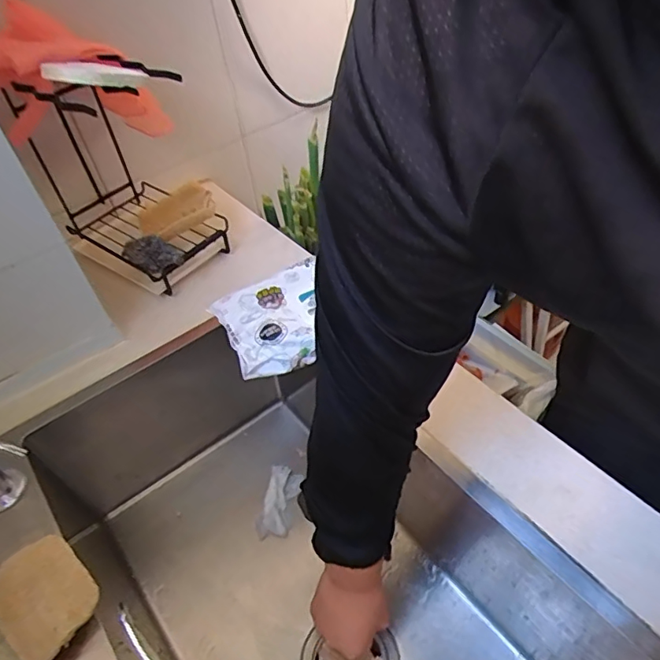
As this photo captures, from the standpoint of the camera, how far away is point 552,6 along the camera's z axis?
0.539 feet

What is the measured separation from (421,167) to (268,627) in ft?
1.904

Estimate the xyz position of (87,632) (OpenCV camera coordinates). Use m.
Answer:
(-0.199, 0.248, 0.413)

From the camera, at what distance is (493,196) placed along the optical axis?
203 millimetres

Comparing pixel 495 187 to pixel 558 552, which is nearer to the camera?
pixel 495 187

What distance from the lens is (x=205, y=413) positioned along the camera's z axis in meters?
0.723

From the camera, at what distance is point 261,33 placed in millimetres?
775

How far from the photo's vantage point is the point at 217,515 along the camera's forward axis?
699 millimetres

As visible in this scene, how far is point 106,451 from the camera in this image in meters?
0.640

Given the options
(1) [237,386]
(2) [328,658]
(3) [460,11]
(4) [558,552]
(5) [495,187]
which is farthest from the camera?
(1) [237,386]

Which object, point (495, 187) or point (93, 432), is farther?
point (93, 432)

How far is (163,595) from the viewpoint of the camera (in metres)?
0.616

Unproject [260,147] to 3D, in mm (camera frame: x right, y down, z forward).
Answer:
(-122, -319, 911)

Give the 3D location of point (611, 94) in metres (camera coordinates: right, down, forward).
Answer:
(0.089, -0.074, 0.163)

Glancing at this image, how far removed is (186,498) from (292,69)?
677 mm

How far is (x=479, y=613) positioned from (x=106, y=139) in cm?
77.9

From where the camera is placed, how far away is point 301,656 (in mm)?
573

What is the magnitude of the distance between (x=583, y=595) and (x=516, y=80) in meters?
0.407

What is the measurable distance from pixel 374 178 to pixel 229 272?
1.769 feet

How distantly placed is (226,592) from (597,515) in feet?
1.434

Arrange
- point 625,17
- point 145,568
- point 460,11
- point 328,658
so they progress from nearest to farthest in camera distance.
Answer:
point 625,17, point 460,11, point 328,658, point 145,568

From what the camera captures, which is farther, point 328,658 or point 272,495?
point 272,495

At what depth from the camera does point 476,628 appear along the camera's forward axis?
0.567 m
